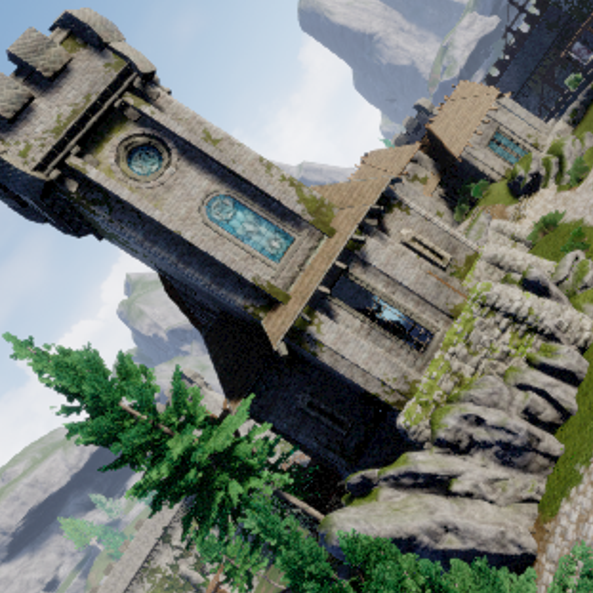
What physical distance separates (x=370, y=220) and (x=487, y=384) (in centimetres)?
881

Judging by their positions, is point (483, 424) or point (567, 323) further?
point (567, 323)

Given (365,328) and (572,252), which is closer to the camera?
(365,328)

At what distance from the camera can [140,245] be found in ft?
83.6

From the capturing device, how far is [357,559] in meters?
13.3

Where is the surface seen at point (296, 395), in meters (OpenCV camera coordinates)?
(0.19, 4.24, 27.44)

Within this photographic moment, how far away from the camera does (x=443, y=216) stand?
4790cm

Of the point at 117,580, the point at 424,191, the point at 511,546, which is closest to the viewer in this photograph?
the point at 511,546

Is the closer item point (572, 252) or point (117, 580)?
point (572, 252)

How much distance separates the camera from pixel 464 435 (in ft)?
73.7

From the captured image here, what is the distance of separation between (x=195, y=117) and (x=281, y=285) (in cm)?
803

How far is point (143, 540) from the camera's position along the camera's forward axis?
81784 millimetres

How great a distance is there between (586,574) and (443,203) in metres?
37.8

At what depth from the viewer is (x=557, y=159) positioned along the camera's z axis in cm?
3950

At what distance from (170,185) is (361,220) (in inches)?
306

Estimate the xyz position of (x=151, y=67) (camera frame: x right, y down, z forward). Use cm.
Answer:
(-587, -967, 2644)

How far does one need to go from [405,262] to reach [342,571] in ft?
48.4

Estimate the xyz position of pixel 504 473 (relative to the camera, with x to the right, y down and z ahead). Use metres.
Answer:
(7.65, 6.45, 21.76)

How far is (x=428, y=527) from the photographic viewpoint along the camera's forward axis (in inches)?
815

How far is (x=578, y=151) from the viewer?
126 ft

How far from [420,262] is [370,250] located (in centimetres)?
223

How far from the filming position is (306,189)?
26.1 m

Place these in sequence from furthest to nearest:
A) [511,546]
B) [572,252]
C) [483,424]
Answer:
[572,252] > [483,424] > [511,546]
